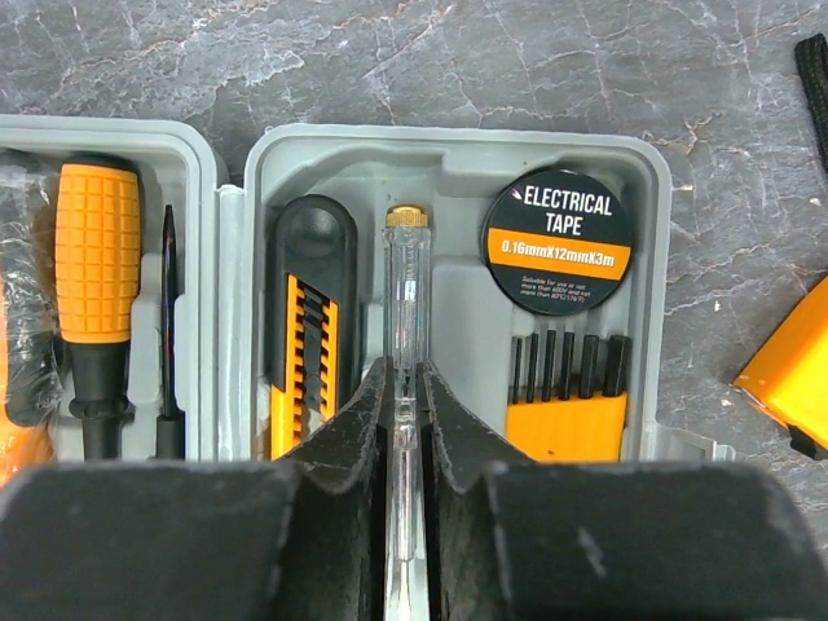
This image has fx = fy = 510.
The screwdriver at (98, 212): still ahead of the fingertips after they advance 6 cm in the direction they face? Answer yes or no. No
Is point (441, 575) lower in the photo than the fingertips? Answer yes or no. Yes
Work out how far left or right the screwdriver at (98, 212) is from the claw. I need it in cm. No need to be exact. 9 cm left
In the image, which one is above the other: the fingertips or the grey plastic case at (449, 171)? The grey plastic case at (449, 171)
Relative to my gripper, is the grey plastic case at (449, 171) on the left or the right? Right
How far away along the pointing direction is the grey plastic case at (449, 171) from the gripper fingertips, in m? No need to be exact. 0.04 m
